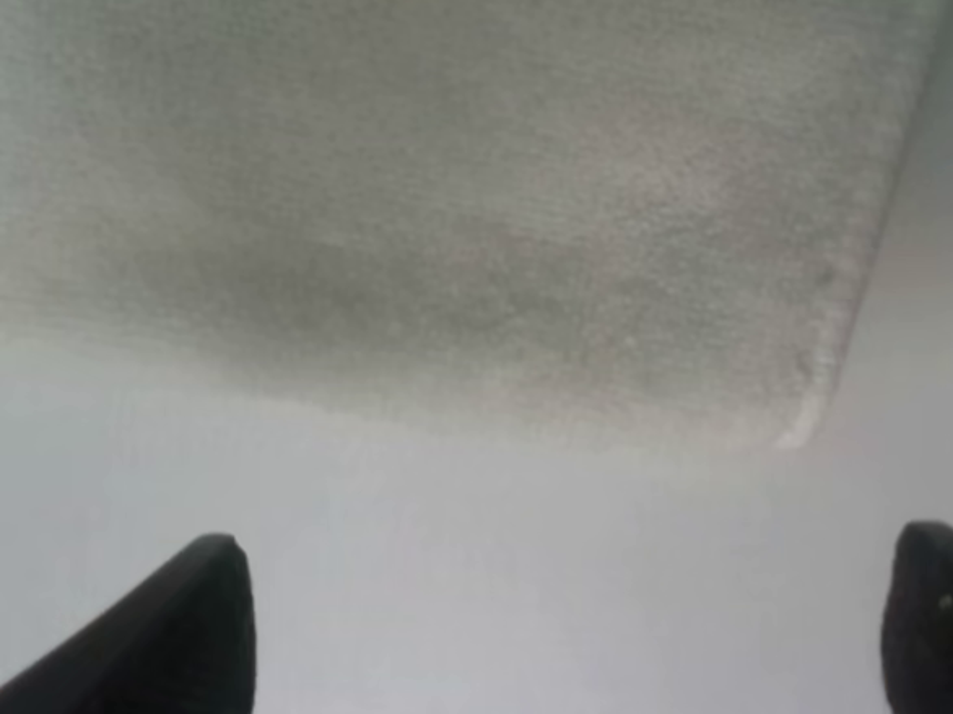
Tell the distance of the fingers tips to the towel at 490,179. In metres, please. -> 0.057 m.
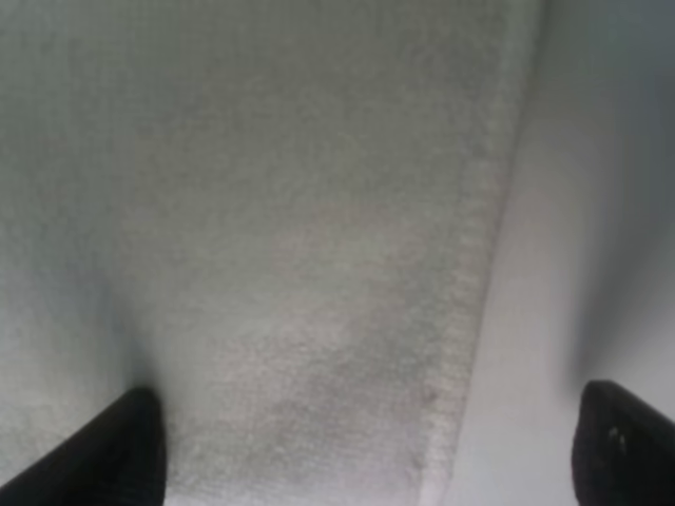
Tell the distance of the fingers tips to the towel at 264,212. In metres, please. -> 0.044 m.
